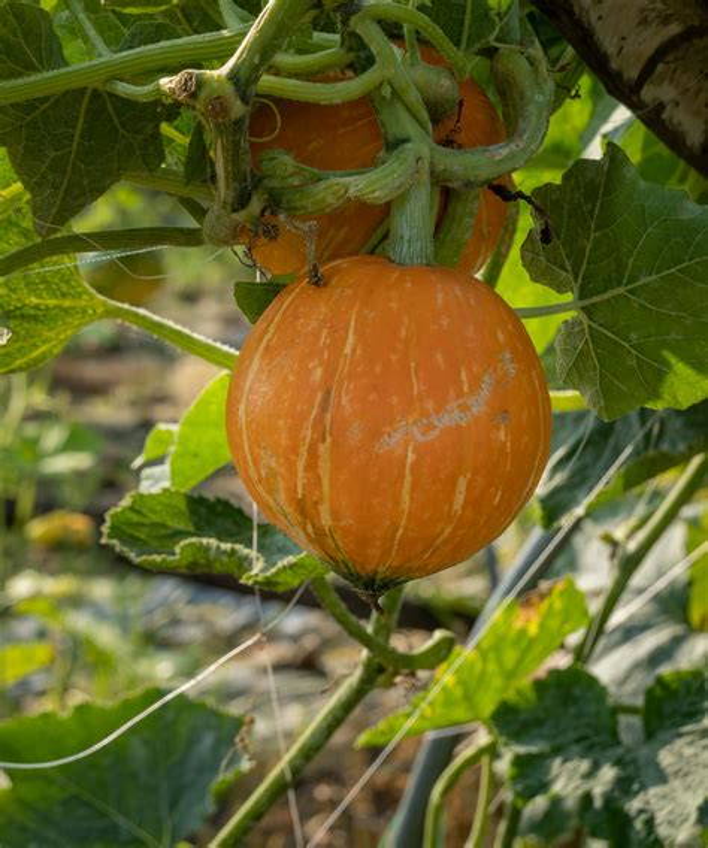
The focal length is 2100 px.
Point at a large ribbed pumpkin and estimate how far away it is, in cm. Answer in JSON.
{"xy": [389, 418], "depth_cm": 107.7}
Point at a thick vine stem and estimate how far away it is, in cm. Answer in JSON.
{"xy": [347, 185], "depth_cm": 109.7}
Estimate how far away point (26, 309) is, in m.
1.45
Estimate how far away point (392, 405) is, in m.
1.07
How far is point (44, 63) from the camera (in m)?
1.17
